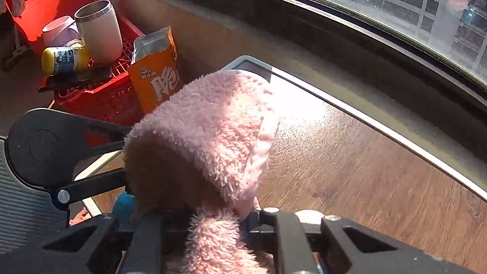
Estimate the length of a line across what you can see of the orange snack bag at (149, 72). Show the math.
True span ≈ 8.9 cm
Edge pixels: (130, 79), (177, 63)
Apparent span = √((177 - 130)² + (79 - 63)²) = 50 px
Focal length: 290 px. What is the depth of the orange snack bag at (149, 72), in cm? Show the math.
Depth = focal length · true span / apparent span = 290 · 8.9 / 50 = 51.6 cm
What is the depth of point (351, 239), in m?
0.080
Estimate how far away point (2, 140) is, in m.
0.125
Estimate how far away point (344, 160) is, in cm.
25.5
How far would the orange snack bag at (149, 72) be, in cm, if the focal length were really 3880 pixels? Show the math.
Depth = focal length · true span / apparent span = 3880 · 8.9 / 50 = 690.6 cm
